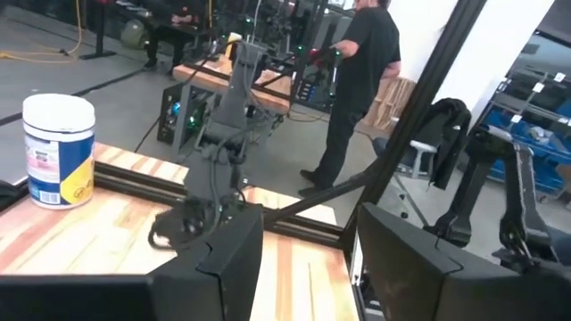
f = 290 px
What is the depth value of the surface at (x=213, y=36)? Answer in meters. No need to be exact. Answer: Maybe 4.03 meters.
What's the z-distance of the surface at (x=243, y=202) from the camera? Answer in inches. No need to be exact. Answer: I'd estimate 30 inches.
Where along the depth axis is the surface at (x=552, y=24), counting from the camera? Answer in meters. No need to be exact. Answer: 4.27 meters or so.
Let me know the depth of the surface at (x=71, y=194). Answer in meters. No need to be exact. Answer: Looks like 0.58 meters.
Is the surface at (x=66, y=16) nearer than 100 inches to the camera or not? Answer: no
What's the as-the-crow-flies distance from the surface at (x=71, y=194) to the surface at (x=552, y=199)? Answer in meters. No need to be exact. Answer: Roughly 5.91 meters in a straight line.
